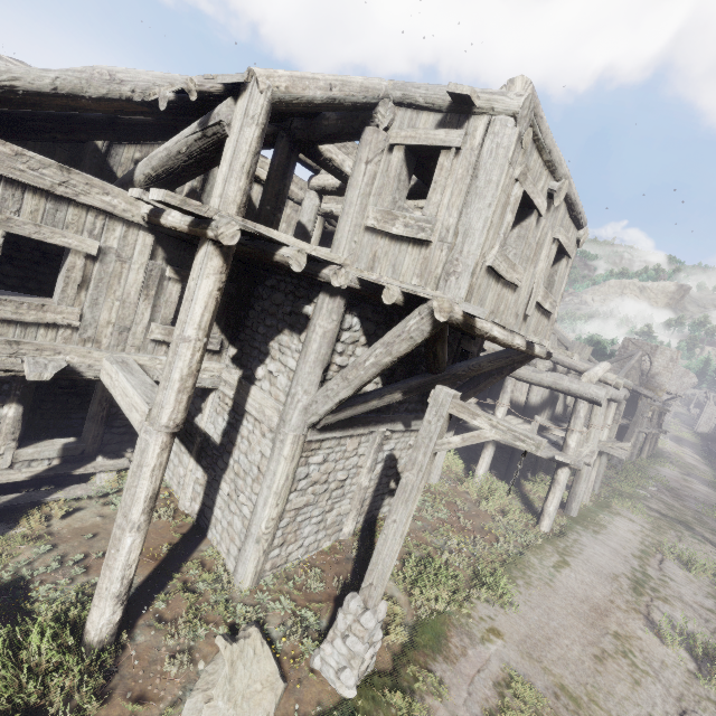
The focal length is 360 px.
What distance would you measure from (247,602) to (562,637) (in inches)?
246

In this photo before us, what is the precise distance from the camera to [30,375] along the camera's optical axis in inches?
203

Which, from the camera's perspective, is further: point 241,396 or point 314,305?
point 241,396

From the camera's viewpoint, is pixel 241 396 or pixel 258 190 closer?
pixel 241 396

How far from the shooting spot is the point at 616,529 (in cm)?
1279

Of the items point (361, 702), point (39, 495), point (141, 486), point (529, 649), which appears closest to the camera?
point (141, 486)

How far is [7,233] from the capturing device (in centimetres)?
823

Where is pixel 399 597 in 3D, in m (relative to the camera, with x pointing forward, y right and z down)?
(7.33, 0.86, 4.91)

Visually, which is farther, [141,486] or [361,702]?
[361,702]

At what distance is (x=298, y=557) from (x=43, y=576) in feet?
14.5

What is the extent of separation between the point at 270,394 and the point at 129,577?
3.39 m

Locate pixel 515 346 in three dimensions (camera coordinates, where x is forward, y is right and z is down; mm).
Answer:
(6738, 2959, -221)

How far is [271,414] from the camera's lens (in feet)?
21.8

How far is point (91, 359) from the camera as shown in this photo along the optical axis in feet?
20.0

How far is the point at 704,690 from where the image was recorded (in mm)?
6824

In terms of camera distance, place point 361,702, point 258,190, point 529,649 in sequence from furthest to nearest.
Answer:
point 258,190
point 529,649
point 361,702

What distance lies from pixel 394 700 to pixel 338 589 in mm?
2056

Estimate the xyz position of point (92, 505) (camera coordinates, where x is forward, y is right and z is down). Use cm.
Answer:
(802, -595, 330)

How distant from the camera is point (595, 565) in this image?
9.95 meters

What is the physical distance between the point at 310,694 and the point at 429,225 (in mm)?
7066

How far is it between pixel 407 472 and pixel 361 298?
3228 millimetres

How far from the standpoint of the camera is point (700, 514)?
17828 mm

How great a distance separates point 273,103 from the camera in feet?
14.6
